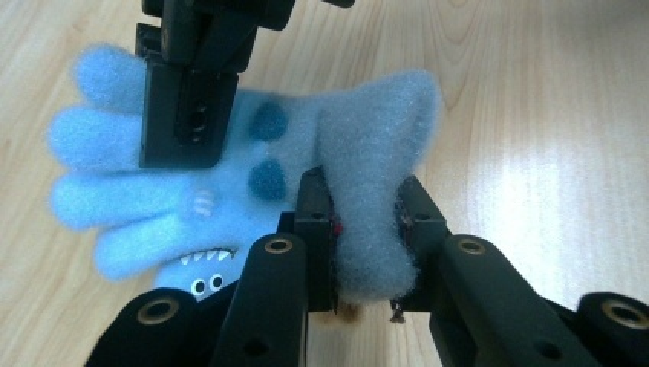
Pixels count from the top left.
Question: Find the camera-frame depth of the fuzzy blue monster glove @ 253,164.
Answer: 101 millimeters

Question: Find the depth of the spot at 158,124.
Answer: 98 millimeters

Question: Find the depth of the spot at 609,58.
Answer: 176 millimeters

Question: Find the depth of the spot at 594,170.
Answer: 156 millimeters

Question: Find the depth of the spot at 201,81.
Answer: 94 millimeters

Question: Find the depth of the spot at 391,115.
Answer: 89 millimeters

